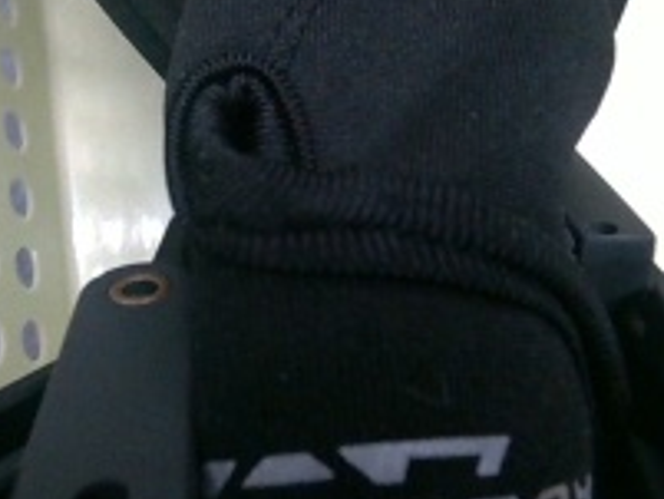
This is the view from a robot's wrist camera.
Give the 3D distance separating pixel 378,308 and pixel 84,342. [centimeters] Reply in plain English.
Around 3.0 cm.

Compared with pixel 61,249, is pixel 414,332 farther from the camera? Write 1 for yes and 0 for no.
0

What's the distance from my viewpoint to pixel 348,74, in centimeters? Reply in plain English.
It's 6.8 cm away.

